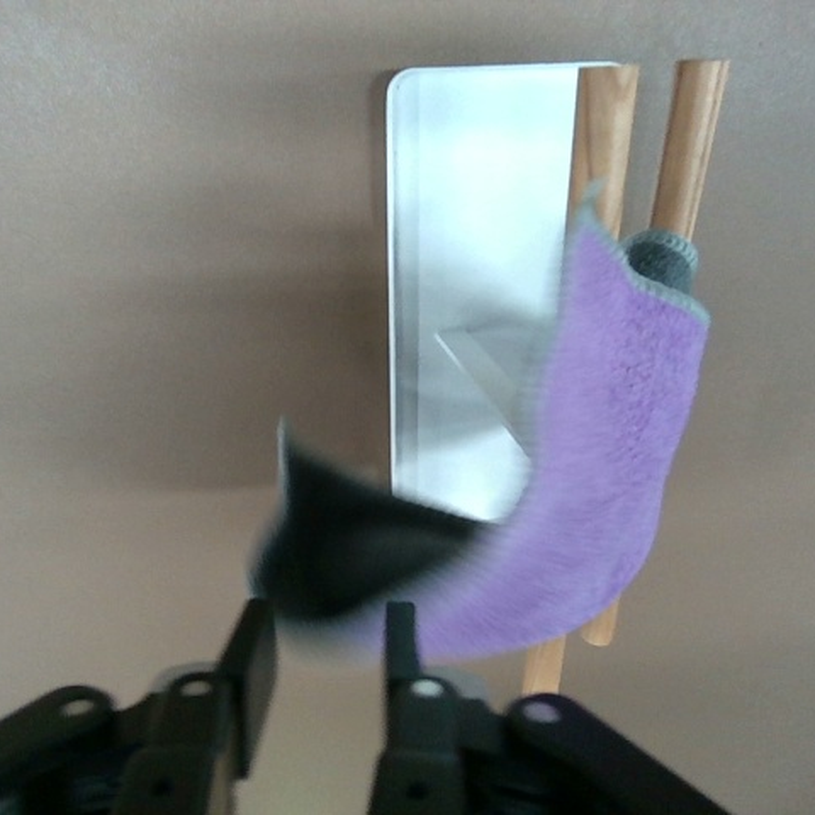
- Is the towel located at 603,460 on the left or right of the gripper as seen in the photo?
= right
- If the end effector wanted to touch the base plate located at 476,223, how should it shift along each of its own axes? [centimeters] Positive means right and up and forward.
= [6, 14, 15]
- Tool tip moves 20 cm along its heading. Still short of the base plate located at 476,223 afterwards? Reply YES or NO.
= NO
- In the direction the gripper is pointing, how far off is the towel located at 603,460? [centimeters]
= 4
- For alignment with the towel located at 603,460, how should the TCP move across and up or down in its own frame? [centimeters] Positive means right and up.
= [8, 5]
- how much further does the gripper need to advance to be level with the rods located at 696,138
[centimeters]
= 5
